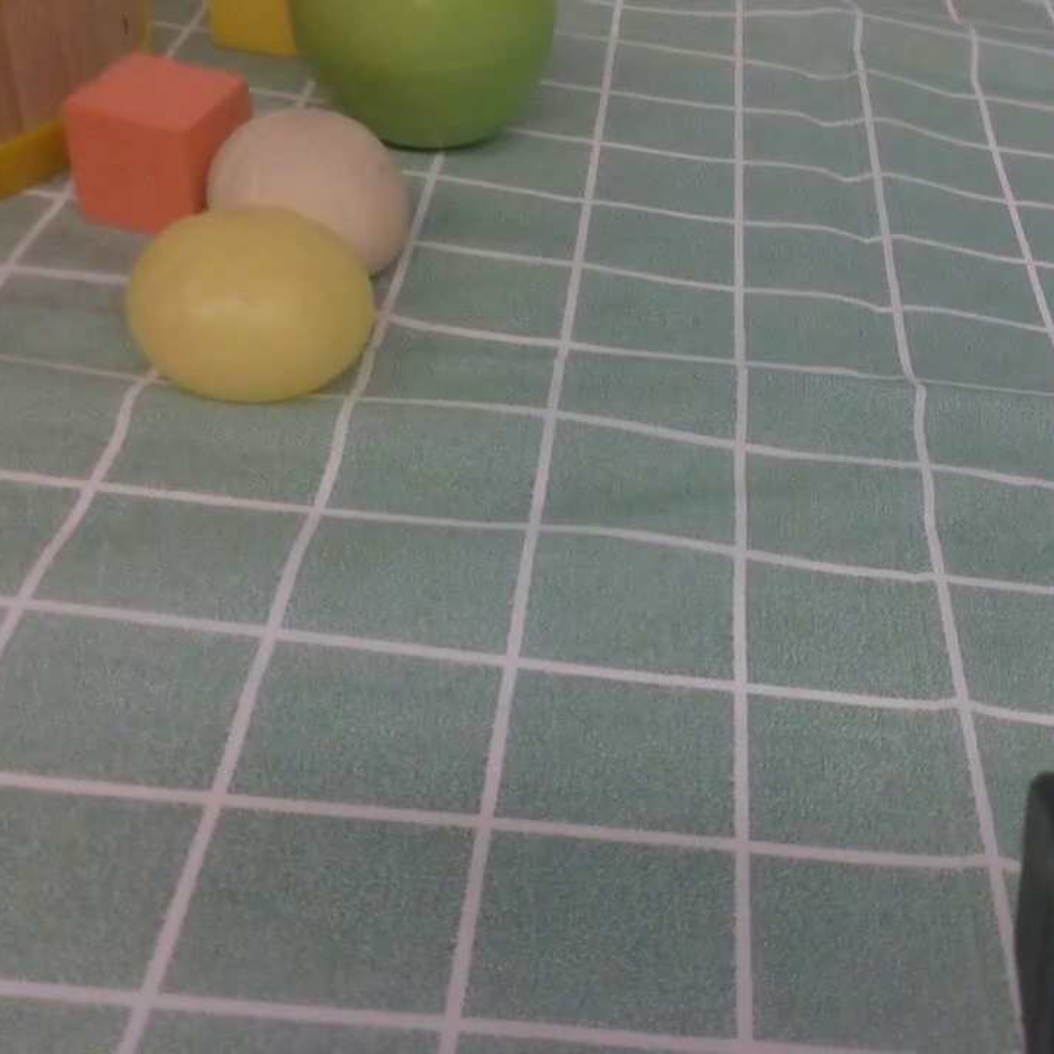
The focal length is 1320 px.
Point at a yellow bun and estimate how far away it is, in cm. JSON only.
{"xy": [251, 309], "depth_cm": 29.9}
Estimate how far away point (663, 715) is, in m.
0.260
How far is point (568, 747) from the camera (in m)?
0.252
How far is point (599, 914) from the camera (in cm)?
22.8
